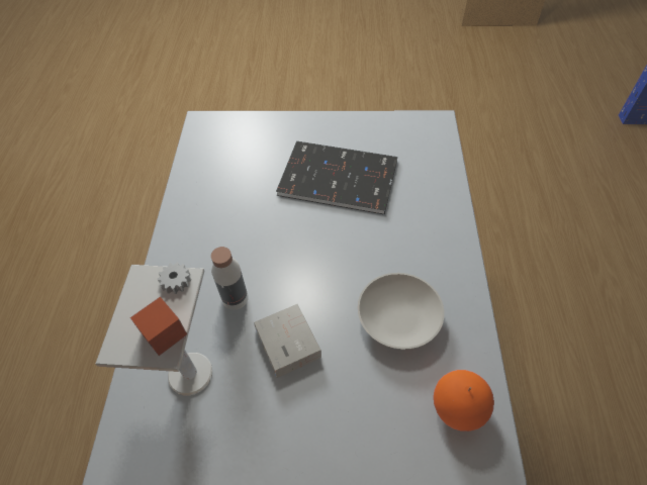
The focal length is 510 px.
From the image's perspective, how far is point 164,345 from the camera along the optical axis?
57.5 centimetres

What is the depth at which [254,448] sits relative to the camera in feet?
2.32

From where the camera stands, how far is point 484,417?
670 millimetres

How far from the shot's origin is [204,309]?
33.06 inches

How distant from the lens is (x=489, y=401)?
674 millimetres

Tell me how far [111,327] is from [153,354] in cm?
6.6

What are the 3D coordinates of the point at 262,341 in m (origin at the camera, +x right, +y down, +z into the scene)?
(-0.094, 0.151, 0.773)

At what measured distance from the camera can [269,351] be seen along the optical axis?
762 millimetres

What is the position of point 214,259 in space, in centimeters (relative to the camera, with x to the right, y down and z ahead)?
(-16.0, 2.5, 74.3)

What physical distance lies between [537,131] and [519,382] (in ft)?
3.40

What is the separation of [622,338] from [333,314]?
1.04m

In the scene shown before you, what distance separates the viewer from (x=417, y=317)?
2.681 ft

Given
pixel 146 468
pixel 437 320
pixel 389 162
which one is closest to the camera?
pixel 146 468

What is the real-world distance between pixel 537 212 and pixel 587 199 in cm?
19.5

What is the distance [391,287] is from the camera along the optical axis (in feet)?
2.76

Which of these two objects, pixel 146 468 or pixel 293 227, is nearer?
pixel 146 468

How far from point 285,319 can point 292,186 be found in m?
0.30

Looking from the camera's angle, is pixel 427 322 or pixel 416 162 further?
pixel 416 162

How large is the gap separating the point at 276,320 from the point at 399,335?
196 millimetres

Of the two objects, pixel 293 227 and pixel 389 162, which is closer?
pixel 293 227

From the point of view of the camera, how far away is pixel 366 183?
3.219 feet

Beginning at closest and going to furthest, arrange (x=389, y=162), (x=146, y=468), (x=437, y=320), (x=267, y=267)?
(x=146, y=468) → (x=437, y=320) → (x=267, y=267) → (x=389, y=162)

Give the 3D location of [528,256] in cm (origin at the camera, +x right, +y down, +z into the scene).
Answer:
(65.3, 4.4, 161.2)
